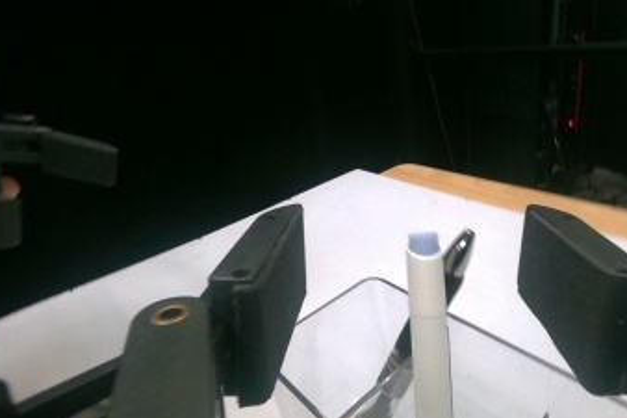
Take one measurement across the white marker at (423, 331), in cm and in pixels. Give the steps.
Actual size: about 1.1 cm
Opposite edges: (410, 332), (447, 330)
Size in the image = sqrt((447 - 410)^2 + (332 - 330)^2) = 37 px
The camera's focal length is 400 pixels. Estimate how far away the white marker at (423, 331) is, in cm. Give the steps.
Distance from the camera = focal length * actual size / size in the image = 400 * 1.1 / 37 = 11.9 cm
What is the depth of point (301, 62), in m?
1.14
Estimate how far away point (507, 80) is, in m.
1.59
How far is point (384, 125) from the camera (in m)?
1.42
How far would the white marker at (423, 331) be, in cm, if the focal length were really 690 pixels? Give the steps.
Distance from the camera = focal length * actual size / size in the image = 690 * 1.1 / 37 = 20.5 cm
